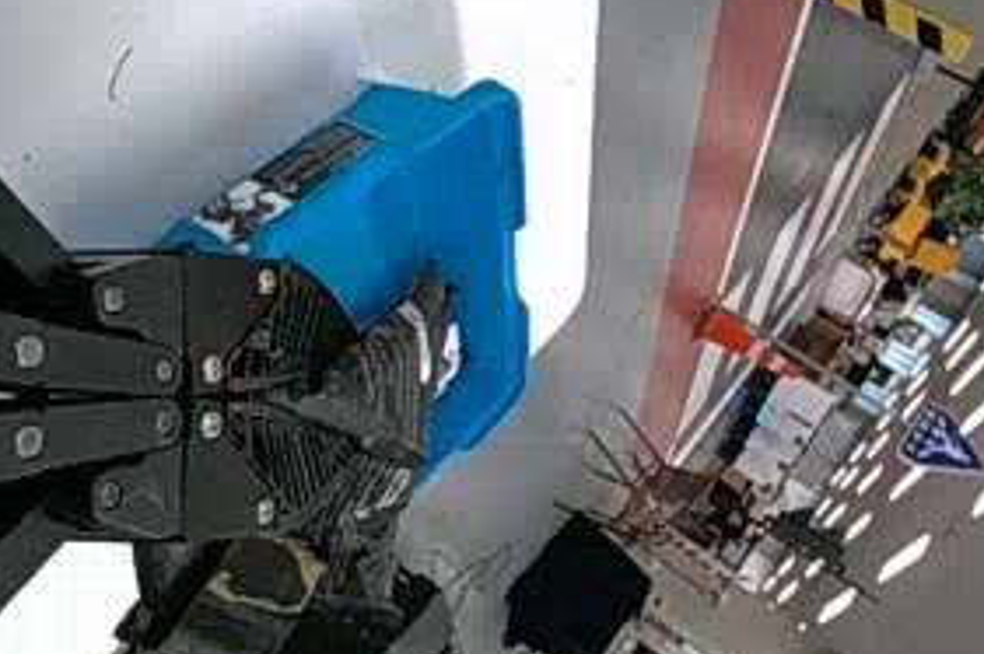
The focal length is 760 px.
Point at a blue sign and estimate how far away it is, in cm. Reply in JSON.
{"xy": [943, 442], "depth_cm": 449.0}
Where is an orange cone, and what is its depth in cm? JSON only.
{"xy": [723, 330], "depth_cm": 500.6}
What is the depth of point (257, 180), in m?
0.36
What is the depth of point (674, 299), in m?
4.33
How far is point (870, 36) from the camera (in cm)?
452.5
